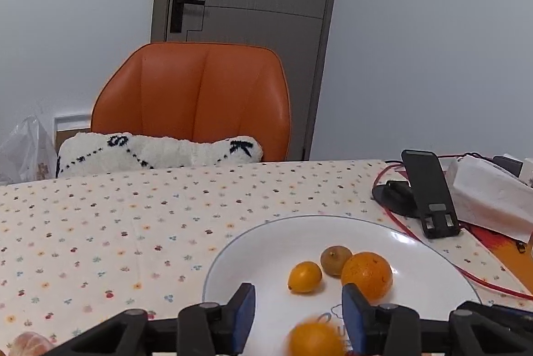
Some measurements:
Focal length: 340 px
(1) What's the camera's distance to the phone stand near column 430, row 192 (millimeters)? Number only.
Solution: 402
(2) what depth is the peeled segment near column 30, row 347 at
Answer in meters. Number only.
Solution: 0.157
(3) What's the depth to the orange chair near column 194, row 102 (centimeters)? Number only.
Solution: 74.0
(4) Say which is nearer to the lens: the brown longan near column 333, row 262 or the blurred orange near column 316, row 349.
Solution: blurred orange
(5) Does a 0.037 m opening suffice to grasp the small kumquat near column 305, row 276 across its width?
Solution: yes
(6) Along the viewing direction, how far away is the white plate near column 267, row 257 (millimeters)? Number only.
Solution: 278
